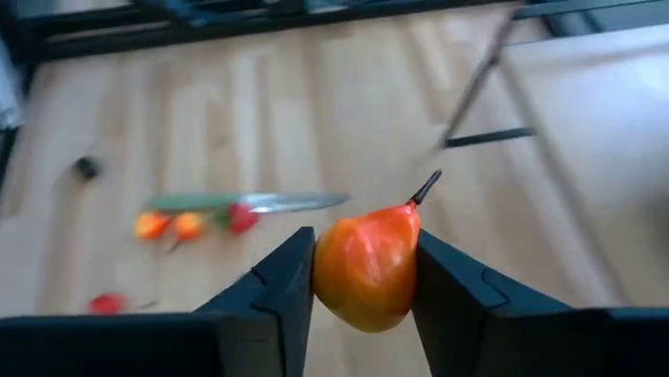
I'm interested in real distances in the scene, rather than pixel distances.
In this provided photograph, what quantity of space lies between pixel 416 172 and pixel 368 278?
319 mm

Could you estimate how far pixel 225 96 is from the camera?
44.1 centimetres

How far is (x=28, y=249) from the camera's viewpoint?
1.173 ft

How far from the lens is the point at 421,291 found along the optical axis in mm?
93

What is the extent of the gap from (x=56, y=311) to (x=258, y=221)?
212 mm

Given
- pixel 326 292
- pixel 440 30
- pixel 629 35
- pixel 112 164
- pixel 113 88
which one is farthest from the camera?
pixel 440 30

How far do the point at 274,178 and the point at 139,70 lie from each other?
0.848ft

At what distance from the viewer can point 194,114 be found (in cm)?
43.0

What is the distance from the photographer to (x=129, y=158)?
404mm

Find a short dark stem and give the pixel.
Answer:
[424,189]

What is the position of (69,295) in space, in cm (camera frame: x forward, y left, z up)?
(33.7, 26.3, -10.7)

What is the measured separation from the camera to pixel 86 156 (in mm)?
406

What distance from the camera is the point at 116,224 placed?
0.37 m

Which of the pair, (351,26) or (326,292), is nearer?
(326,292)

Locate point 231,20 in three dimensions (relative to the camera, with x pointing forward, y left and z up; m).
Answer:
(0.474, 0.142, 0.234)

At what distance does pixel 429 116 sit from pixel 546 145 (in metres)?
0.20

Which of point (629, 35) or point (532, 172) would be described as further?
point (532, 172)

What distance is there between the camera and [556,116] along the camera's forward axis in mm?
246
